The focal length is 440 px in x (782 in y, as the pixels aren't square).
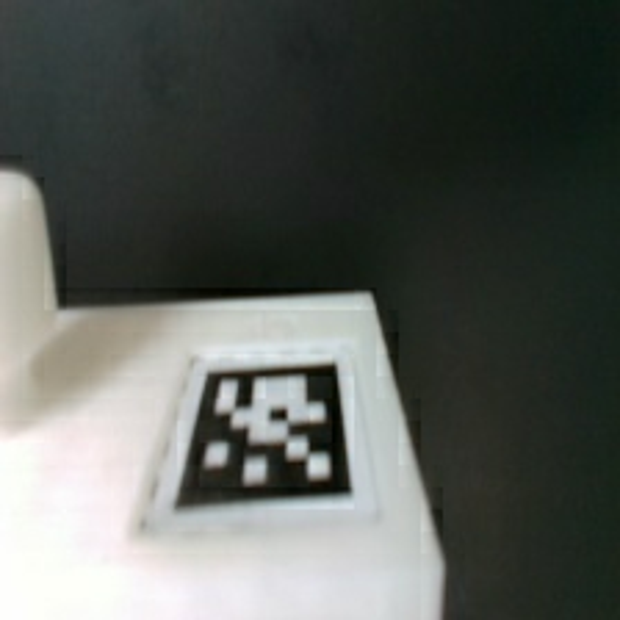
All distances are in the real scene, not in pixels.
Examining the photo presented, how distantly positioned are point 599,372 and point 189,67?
0.341 ft

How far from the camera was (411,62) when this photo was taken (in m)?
0.092

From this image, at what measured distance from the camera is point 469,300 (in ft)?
0.336

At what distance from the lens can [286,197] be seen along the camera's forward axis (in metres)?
0.096

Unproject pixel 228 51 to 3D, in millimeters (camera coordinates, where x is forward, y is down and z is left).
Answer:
(90, -29, 18)

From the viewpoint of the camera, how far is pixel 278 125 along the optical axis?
0.306 feet

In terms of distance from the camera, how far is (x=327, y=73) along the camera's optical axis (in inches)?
3.61

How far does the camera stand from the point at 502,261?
10.1cm

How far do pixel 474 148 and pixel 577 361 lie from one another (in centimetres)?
4.1

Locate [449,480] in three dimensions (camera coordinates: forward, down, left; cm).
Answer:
(11.1, 2.5, -3.4)

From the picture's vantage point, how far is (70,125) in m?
0.091

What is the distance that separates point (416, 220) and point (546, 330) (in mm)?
36

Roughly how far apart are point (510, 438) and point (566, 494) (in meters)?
0.019

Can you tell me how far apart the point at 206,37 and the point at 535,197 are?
0.244 feet

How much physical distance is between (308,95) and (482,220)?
0.139ft

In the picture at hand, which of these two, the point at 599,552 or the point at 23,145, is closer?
the point at 23,145

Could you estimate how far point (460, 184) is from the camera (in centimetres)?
9.7

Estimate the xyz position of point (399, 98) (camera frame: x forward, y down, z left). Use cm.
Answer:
(9.3, -2.5, -1.8)

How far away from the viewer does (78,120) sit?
0.091 meters

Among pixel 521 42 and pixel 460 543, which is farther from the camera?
pixel 460 543

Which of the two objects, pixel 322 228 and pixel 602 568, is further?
pixel 602 568
